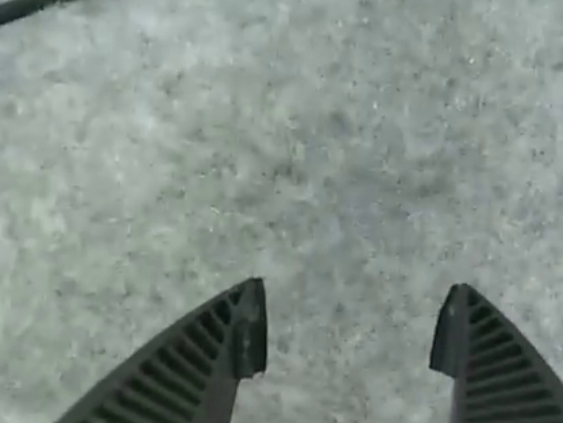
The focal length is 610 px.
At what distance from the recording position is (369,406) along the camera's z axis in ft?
0.535

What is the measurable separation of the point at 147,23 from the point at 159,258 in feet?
0.206

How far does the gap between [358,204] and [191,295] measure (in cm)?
5.1

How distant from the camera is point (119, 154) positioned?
163mm

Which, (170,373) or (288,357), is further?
(288,357)

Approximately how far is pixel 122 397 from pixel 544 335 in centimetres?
11.7

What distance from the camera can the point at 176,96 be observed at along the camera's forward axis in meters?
0.164

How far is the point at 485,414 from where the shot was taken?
0.302 feet

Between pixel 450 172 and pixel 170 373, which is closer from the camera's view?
pixel 170 373

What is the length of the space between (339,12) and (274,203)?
55 millimetres

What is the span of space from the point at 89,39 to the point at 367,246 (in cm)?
9.2

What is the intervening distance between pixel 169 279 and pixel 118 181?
2.9cm

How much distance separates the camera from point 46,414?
0.529 ft

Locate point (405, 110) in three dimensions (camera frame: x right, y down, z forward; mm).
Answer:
(34, -28, 165)

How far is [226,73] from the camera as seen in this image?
0.164m

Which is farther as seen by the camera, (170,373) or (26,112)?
(26,112)

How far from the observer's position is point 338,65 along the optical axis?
165 mm

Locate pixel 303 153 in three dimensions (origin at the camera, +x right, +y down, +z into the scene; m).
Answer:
(0.006, -0.016, 0.164)

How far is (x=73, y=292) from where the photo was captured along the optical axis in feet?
0.532

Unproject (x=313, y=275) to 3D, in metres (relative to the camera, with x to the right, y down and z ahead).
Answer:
(0.009, 0.017, 0.164)

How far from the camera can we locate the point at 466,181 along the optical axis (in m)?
0.165
